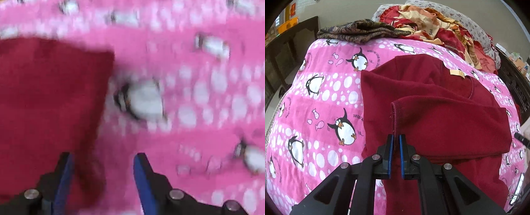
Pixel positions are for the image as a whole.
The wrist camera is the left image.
Prompt: Where along the depth axis is the pink sheet at pixel (236,97), counting from the camera? Roughly is fine.
Response: 0.18 m from the camera.

Prompt: What's the range from the camera to the spot at pixel (25,74)? Roughly is fine.
Response: About 0.19 m.

Prompt: am i right that the spot at pixel (183,189) is further from camera than the spot at pixel (142,118)
Response: no

Prompt: what is distance of the spot at pixel (214,16) to the camera
Roughly is fine.
Response: Around 0.22 m.

Prompt: How far does the spot at pixel (162,171) lie from the point of view of this shot? Roughly is fine.
Response: Estimated at 0.17 m.

Prompt: I need the depth offset of the spot at pixel (158,102) relative to the spot at pixel (130,206), please. Roughly is fine.
Response: 0.04 m more distance.

Prompt: Distance, the pink sheet at pixel (236,97) to the spot at pixel (214,16)? Roughly is fine.
Response: That's roughly 0.12 m.

Prompt: Compute the norm of the vector from the spot at pixel (142,118) to the spot at pixel (162,171). Roughly is fine.
Response: Straight line: 0.05 m.

